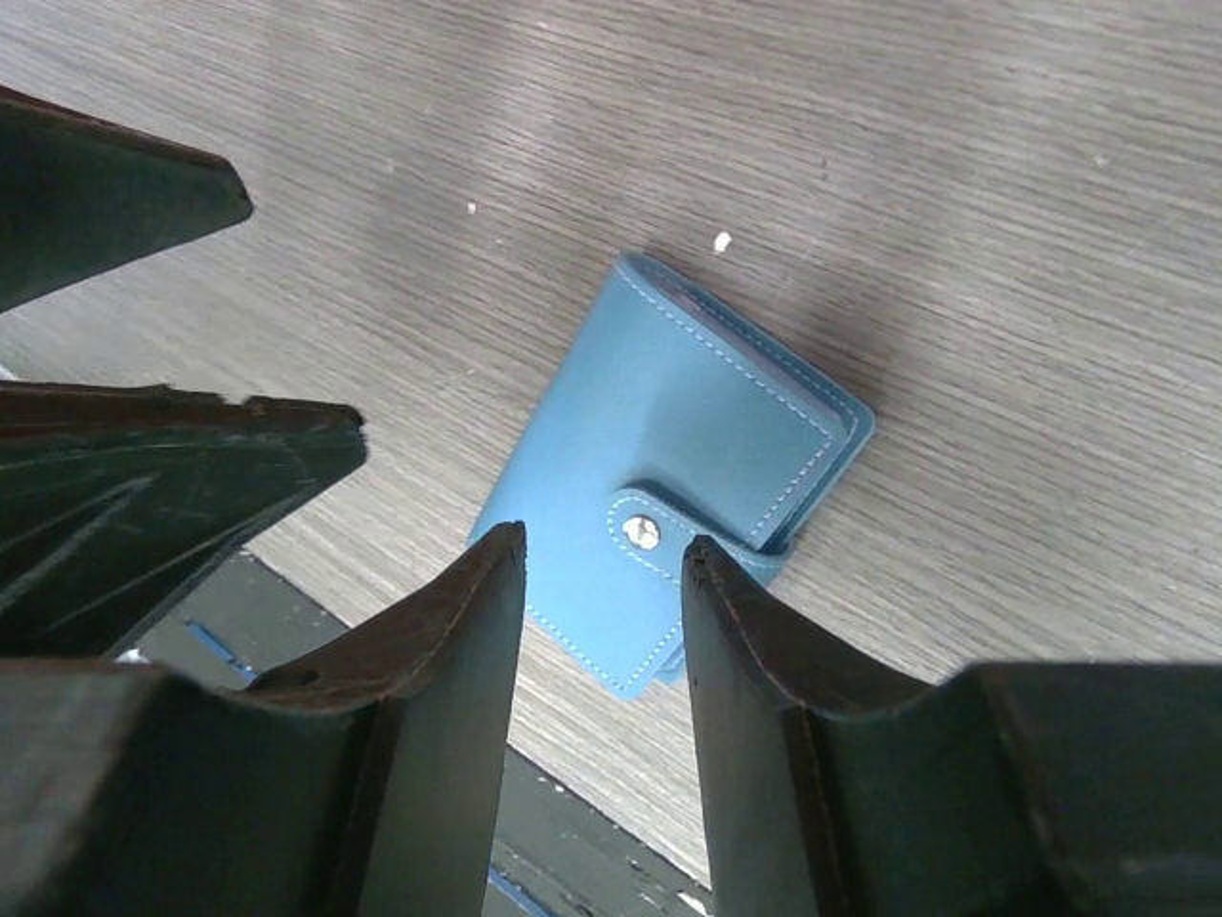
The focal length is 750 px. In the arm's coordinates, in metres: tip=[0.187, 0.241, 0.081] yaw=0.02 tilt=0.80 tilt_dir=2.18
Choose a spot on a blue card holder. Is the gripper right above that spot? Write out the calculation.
Blue card holder: pixel (680, 425)
Where the gripper would land: (693, 493)
Offset right in the image ~ -0.005 m
Offset up in the image ~ 0.017 m
Image right, in the arm's axes = (cos(yaw), sin(yaw)) = (cos(0.02), sin(0.02)) = (1.000, 0.020)
Image up, in the arm's axes = (-sin(yaw), cos(yaw)) = (-0.020, 1.000)
Move = offset right * image right + offset up * image up = -0.005 * (1.000, 0.020) + 0.017 * (-0.020, 1.000) = (-0.005, 0.017) m
Target = tip + move = (0.187, 0.241) + (-0.005, 0.017) = (0.182, 0.258) m
Distance to move = sqrt((-0.005)**2 + 0.017**2) = 0.018 m
Lined up (within 0.02 m)? 0.018 < 0.02, so yes
